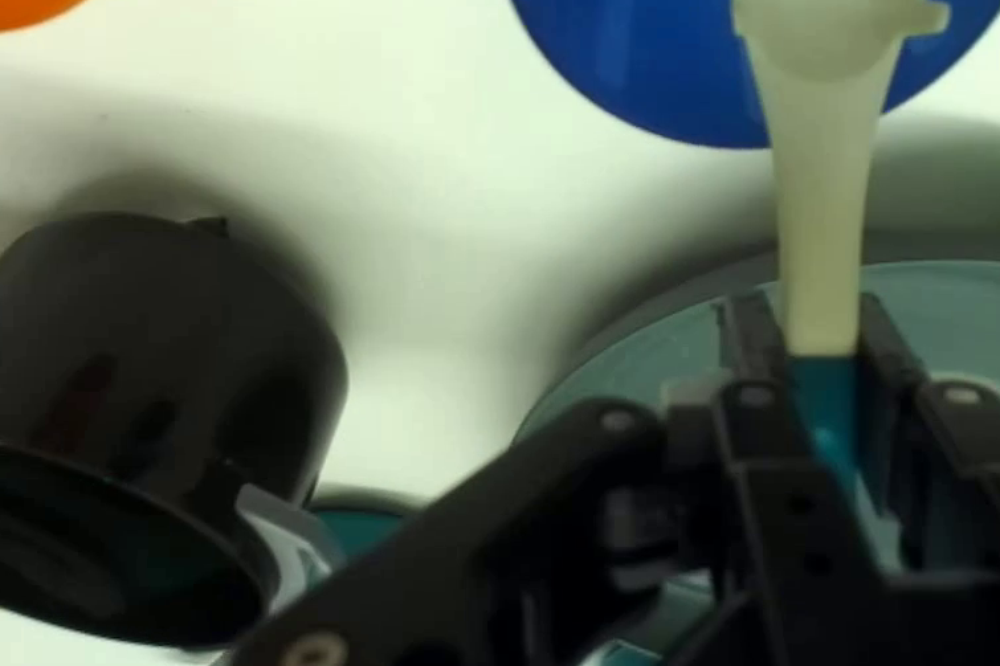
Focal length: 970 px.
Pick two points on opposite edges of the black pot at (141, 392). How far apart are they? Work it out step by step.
Physical size ≈ 13.2 cm
Opposite edges: (17, 612), (242, 247)
Apparent size = √((242 − 17)² + (612 − 247)²) = 429 px
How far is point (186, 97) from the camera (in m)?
0.257
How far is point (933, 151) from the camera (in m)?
0.263
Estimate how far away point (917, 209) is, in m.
0.278
